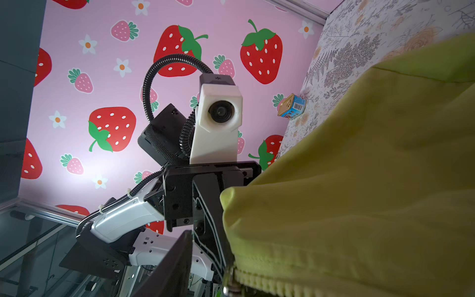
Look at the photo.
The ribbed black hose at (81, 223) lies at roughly 332 mm from the camera.
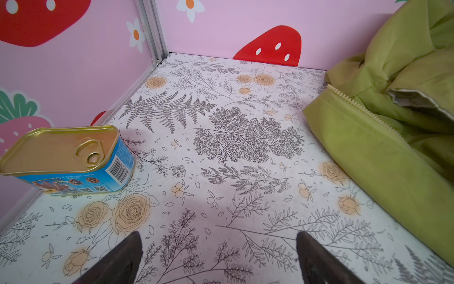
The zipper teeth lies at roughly 192 mm from the camera.
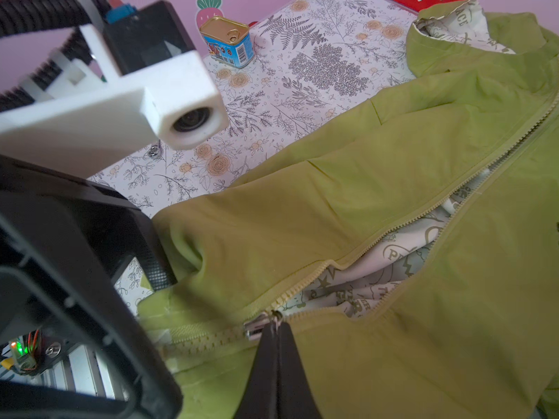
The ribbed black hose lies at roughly 78 mm from the camera.
